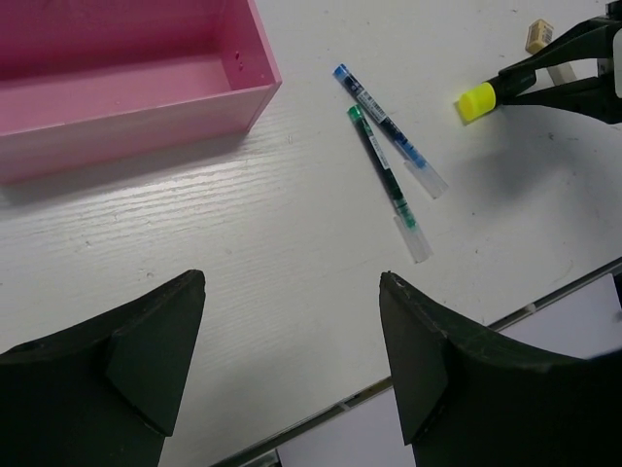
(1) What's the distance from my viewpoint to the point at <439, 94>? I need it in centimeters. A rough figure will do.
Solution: Somewhere near 36 cm.
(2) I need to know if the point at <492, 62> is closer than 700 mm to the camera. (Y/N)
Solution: Y
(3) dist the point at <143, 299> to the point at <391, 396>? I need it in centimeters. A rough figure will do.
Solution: Around 25 cm, point to point.
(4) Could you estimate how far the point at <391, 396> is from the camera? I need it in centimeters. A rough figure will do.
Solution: Depth: 30 cm.
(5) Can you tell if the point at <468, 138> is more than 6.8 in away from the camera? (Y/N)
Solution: Y
